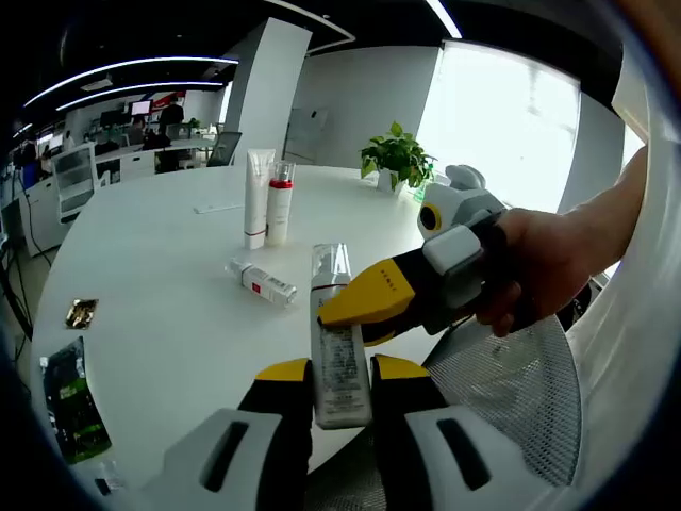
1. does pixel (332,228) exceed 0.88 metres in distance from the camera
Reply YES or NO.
NO.
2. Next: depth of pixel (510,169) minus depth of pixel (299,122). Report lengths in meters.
-1.38 metres.
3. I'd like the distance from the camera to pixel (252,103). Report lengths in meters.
2.13 metres.
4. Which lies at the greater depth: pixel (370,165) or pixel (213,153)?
Pixel (213,153).
